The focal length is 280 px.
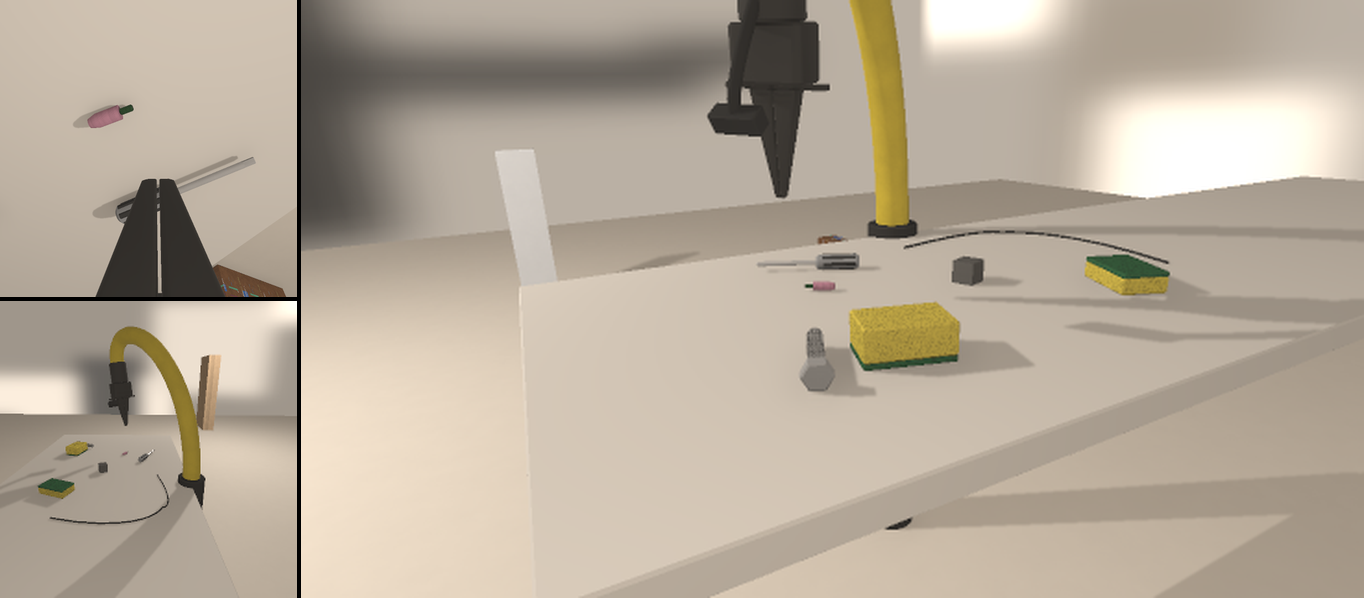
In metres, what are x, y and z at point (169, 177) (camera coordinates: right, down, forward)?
(0.021, 0.029, 0.274)

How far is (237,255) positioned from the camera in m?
1.490

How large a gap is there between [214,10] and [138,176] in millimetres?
158

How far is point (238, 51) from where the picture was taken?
0.661ft

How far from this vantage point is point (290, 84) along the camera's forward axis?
0.721ft

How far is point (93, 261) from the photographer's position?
35.6 cm

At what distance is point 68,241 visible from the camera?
1.075 ft

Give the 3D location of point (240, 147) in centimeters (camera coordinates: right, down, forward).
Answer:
(8.6, -0.1, 25.6)

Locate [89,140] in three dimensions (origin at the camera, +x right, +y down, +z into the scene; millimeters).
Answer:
(-51, -7, 242)

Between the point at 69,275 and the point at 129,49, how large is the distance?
1.027 feet

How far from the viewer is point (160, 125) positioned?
237mm

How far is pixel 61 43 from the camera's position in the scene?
0.192 metres

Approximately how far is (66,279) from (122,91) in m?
0.290

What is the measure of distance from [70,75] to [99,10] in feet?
0.168

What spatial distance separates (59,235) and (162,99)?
0.671 ft

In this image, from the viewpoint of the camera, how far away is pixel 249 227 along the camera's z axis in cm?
33.1

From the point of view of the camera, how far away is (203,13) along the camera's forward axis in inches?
7.28
